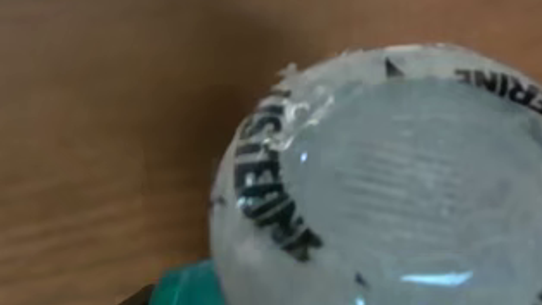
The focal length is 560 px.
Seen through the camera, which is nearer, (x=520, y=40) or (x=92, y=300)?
(x=92, y=300)

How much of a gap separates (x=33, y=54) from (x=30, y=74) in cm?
1.3

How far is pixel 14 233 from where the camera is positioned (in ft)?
1.001

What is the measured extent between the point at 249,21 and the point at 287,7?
0.080 ft

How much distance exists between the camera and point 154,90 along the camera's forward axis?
0.326 m

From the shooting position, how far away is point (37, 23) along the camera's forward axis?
34.0 centimetres

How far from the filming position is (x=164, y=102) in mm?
323

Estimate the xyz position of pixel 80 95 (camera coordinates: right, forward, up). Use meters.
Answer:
(-0.102, 0.326, 0.032)

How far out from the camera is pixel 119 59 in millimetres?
332

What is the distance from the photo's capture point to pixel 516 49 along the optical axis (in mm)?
325

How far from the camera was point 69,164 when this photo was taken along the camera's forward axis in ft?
1.032

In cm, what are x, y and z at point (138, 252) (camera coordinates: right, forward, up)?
(-6.4, 29.9, -5.0)

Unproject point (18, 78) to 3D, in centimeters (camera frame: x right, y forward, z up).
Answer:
(-13.6, 33.0, 4.1)

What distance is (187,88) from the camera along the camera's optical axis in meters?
0.325

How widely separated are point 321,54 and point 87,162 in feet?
0.461

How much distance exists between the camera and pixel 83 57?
1.093 ft

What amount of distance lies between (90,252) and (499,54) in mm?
254

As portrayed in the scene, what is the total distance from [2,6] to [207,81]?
12.6 cm

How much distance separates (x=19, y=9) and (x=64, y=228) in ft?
0.435

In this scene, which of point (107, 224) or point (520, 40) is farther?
point (520, 40)
